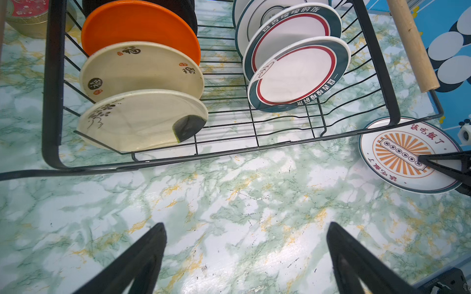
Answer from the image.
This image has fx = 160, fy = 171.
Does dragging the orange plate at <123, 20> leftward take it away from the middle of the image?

yes

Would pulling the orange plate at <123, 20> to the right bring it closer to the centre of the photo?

yes

